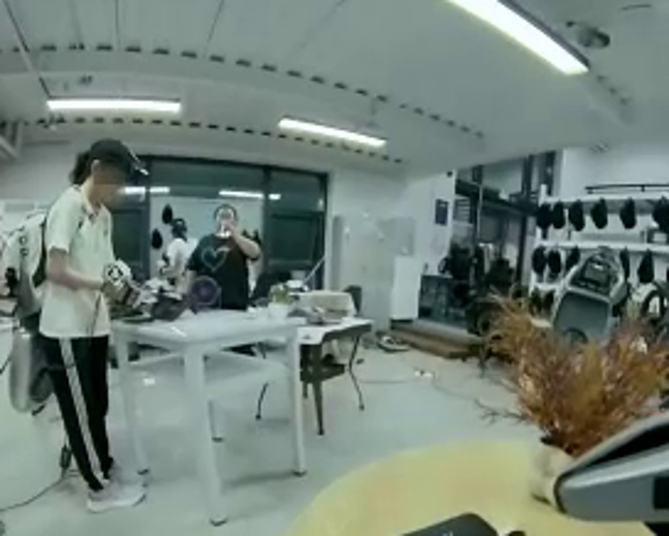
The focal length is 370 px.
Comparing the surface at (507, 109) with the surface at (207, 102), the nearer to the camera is the surface at (507, 109).
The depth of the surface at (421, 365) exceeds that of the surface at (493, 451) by 11.2 ft.
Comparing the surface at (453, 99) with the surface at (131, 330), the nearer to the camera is the surface at (131, 330).
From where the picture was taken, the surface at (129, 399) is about 5.7 ft away.
